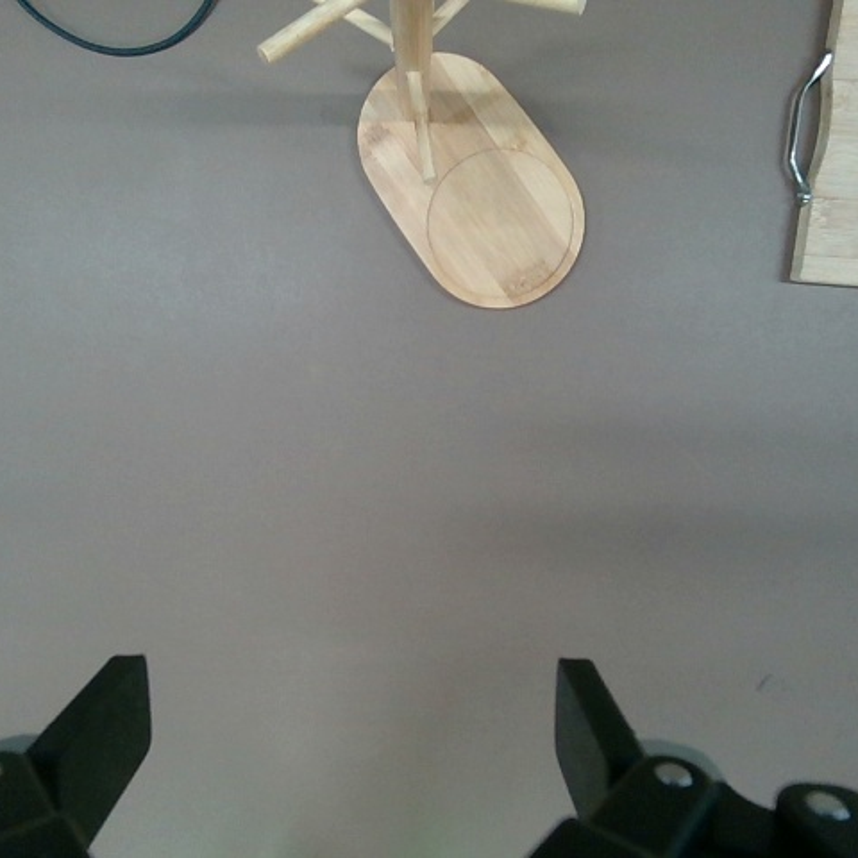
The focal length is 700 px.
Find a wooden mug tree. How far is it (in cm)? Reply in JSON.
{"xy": [471, 179], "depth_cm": 56.3}
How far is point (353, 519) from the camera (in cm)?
61.6
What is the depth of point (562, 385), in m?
0.595
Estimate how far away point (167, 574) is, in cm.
62.8
